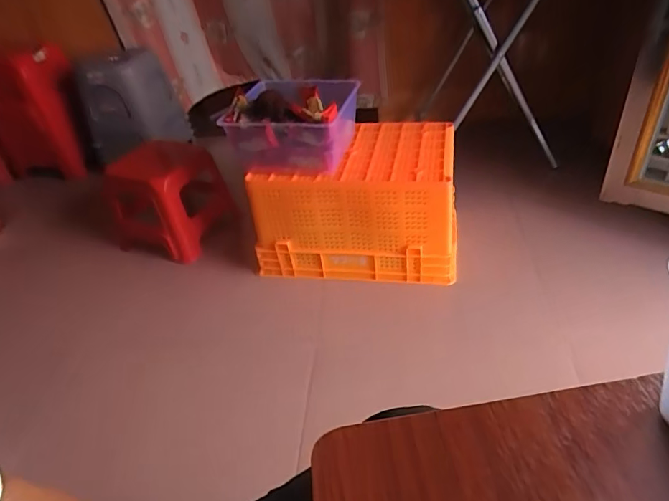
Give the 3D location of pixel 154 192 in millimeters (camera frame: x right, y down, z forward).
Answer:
(-523, -170, 1409)

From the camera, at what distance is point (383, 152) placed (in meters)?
1.27

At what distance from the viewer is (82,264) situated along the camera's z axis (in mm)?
1909

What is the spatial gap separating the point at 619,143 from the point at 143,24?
189.7 centimetres

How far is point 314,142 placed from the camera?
1.14 metres

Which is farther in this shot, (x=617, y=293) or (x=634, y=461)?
(x=617, y=293)

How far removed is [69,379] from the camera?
1941mm

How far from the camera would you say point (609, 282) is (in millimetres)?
1201

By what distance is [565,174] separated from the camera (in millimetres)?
1590

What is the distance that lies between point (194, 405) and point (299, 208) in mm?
1050

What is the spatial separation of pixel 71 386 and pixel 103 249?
58.5cm

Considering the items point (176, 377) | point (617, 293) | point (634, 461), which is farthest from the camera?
point (176, 377)

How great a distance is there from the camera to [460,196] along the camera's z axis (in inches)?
58.60

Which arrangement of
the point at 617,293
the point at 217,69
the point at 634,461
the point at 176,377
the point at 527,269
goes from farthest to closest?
the point at 217,69 → the point at 176,377 → the point at 527,269 → the point at 617,293 → the point at 634,461

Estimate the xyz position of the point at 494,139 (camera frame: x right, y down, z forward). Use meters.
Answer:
(0.557, -0.386, 1.598)

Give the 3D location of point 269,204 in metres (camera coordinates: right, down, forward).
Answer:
(-0.168, -0.120, 1.245)

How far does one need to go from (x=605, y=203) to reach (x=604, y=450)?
1.15 m

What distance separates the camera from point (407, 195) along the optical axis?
112.2 centimetres

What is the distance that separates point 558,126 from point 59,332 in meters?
2.06

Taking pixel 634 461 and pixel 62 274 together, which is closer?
pixel 634 461

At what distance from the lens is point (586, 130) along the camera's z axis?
153.3cm

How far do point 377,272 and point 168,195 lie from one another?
0.67m

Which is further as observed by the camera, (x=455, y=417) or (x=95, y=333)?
(x=95, y=333)
